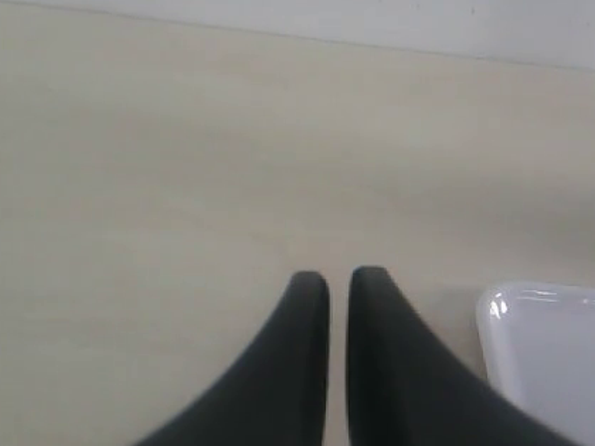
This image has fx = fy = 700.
- viewer distance to the spot at x=126, y=429: 31.5 cm.
- table position in the image: x=102, y=140
